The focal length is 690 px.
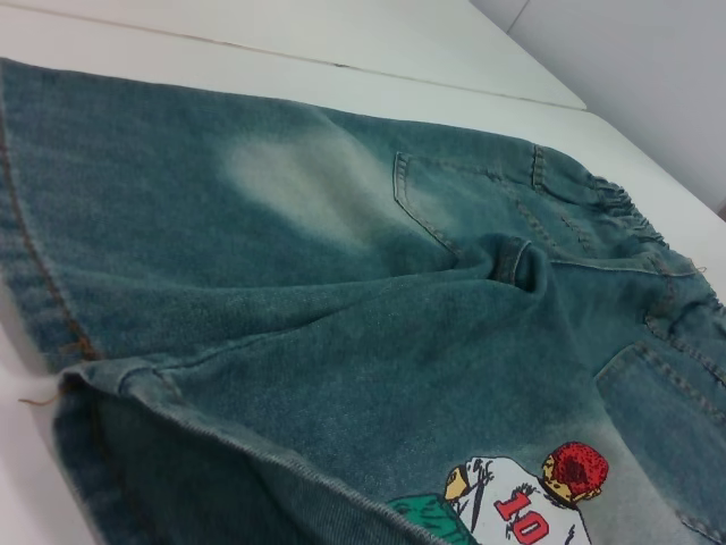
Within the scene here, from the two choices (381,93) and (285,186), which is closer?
(285,186)

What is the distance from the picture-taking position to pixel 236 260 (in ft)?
1.021

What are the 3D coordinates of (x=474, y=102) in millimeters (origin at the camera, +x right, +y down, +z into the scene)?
(117, -171, 681)

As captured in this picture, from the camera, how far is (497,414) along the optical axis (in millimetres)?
317

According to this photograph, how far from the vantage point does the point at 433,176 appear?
0.477 m

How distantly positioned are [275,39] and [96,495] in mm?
421

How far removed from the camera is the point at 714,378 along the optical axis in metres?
0.459

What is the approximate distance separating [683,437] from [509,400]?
126 mm

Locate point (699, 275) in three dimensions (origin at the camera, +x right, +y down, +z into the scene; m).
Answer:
(0.257, -0.001, 0.523)

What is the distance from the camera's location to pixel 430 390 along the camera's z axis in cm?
30.6

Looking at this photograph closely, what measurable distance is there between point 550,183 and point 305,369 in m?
0.358

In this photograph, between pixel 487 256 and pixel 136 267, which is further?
pixel 487 256

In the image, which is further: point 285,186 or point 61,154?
point 285,186

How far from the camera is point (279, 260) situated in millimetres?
327

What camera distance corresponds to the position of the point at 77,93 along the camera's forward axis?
342mm

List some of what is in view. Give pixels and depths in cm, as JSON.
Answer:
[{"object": "hem", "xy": [47, 295], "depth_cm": 23.7}]

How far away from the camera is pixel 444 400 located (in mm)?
306
